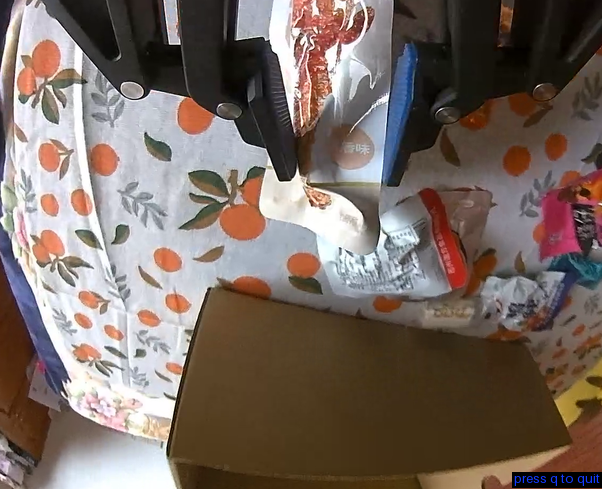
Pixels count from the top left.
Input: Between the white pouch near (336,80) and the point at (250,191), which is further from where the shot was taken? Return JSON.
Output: {"estimate": "point at (250,191)"}
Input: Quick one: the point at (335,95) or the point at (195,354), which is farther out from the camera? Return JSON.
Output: {"estimate": "point at (195,354)"}
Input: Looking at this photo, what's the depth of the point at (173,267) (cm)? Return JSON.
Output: {"estimate_cm": 21.2}
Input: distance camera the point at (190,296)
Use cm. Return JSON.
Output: {"estimate_cm": 22.6}
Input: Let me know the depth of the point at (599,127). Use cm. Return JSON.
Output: {"estimate_cm": 13.7}
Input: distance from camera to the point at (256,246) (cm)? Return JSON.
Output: {"estimate_cm": 20.1}
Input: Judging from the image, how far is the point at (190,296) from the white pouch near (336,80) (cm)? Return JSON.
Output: {"estimate_cm": 18.2}
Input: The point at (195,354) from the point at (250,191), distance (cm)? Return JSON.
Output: {"estimate_cm": 9.6}
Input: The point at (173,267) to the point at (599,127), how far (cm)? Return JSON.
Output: {"estimate_cm": 30.5}
